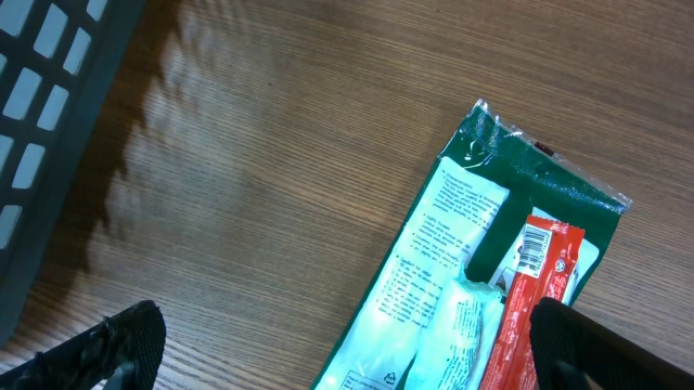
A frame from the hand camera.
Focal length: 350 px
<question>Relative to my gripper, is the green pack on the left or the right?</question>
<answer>Should be right.</answer>
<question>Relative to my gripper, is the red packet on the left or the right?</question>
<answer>Should be right.</answer>
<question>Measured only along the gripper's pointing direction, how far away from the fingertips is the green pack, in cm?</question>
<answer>Looks like 16.0 centimetres.</answer>
